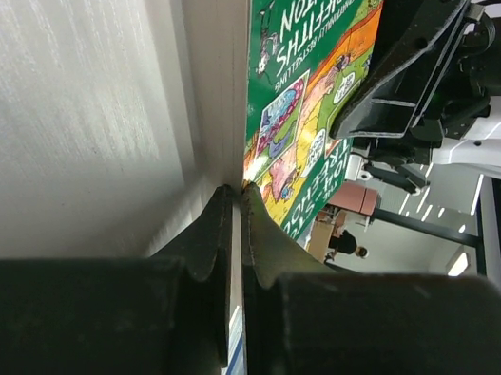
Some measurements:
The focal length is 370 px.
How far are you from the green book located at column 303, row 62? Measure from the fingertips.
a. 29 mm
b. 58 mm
b.
